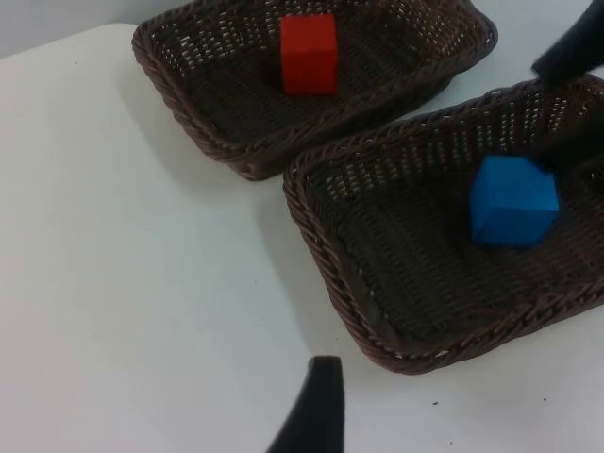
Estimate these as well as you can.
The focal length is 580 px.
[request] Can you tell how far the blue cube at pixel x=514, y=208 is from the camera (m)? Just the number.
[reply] 0.42
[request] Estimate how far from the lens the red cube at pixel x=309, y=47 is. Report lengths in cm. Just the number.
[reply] 50
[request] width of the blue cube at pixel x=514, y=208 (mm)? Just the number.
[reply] 69
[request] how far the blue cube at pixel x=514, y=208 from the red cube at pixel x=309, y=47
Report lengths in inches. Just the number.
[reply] 9
